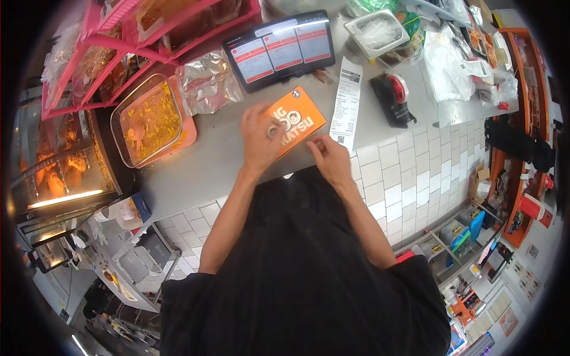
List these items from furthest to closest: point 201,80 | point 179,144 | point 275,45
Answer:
1. point 179,144
2. point 201,80
3. point 275,45

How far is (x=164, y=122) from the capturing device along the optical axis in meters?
0.441

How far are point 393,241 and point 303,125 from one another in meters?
1.760

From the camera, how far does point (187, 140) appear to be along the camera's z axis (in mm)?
471

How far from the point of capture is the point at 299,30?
32.5 cm

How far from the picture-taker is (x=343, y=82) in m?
0.426

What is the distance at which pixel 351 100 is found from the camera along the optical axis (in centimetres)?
45.7

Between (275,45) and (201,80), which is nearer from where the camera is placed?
(275,45)

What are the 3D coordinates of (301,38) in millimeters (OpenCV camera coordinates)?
(27, -319, 343)

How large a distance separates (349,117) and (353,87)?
0.088m

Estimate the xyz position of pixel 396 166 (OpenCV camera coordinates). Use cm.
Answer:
(99.2, -7.1, 150.0)

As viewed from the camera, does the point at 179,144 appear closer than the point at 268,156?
No

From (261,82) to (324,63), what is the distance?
17.3 centimetres

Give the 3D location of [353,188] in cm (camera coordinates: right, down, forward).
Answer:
(14.2, 3.1, 39.0)

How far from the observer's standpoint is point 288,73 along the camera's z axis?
0.421 meters

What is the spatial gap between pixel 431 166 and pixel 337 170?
5.724ft

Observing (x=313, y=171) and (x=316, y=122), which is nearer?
(x=316, y=122)

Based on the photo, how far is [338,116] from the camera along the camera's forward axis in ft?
1.535

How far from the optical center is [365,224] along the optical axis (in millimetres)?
368

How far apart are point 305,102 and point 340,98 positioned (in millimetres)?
112

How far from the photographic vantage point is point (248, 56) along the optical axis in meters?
0.352

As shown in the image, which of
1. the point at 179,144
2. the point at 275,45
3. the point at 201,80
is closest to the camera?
the point at 275,45

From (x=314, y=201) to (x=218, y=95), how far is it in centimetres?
37.3
